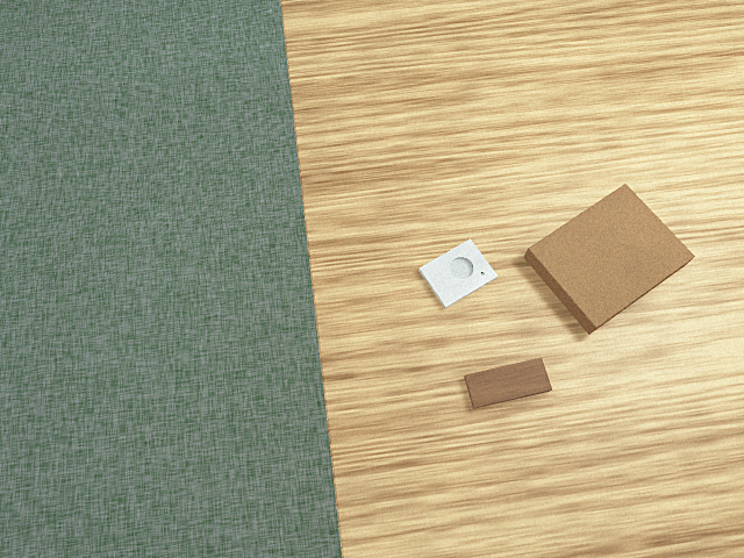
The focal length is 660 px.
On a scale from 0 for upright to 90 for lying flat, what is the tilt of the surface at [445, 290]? 90°
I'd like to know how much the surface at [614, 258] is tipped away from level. 0°
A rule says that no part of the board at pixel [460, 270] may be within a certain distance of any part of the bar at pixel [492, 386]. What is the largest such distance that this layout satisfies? 77 millimetres
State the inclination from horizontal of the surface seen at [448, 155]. 0°
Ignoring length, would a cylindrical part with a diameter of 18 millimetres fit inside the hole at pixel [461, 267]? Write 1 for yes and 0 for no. 1
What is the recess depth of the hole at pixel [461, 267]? 5 millimetres
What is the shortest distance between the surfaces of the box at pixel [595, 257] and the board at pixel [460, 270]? 40 millimetres
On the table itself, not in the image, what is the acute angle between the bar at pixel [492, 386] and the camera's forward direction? 78°
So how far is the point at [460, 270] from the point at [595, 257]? 145 millimetres
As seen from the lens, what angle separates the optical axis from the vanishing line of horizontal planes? 68°
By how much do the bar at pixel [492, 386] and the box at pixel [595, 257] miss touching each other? 61 millimetres
